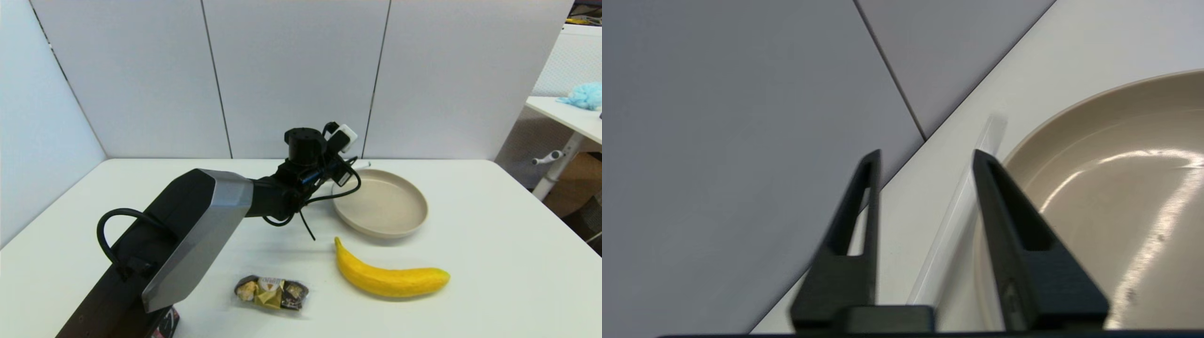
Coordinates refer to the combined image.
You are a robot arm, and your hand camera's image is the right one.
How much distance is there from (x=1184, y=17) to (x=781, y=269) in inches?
15.29

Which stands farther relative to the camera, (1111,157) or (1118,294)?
(1111,157)

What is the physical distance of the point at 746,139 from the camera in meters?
0.19

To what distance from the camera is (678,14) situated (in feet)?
0.51

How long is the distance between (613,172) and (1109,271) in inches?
10.30

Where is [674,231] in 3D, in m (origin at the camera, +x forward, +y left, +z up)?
(0.182, 0.141, -0.035)

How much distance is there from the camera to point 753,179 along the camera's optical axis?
20.3cm

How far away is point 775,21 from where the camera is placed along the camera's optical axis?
18.3 centimetres

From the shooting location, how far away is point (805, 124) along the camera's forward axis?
215 millimetres

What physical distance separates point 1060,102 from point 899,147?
14.3cm

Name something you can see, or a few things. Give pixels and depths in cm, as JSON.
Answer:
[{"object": "marker", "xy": [952, 221], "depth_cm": 22.3}, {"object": "plate", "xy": [1114, 154], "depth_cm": 19.2}]

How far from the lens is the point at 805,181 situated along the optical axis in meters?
0.23

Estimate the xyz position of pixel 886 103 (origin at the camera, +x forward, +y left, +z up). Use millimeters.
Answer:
(254, 18, 58)

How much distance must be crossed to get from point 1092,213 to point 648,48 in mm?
255

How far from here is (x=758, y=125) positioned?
19.5 centimetres

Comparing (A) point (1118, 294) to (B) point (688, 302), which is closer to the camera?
(A) point (1118, 294)

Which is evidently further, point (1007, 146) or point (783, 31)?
point (1007, 146)

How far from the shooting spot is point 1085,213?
7.01 inches
